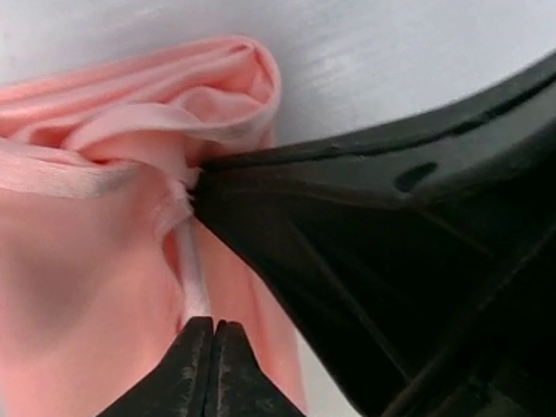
(1) Give the depth of the spot at (234,192) relative to the camera. I need it in centimeters.
Solution: The camera is 14.7 cm from the spot at (234,192).
(2) Are the camera and the spot at (172,200) separated by more than 20 cm?
Solution: nope
(3) Report the point-to-point distance between the spot at (126,352) and the spot at (336,410). I need it in centimeters.
Solution: My estimate is 10.2 cm.
(4) Give the depth of the spot at (129,72) relative to the camera. I need it in centimeters.
Solution: Estimated at 15.0 cm.
(5) Please give distance of the spot at (364,286) from the spot at (539,14). I need it in centimeters.
Solution: My estimate is 13.3 cm.
(6) Nearer to camera: the spot at (539,14), or the spot at (126,352)?
Solution: The spot at (126,352) is closest.
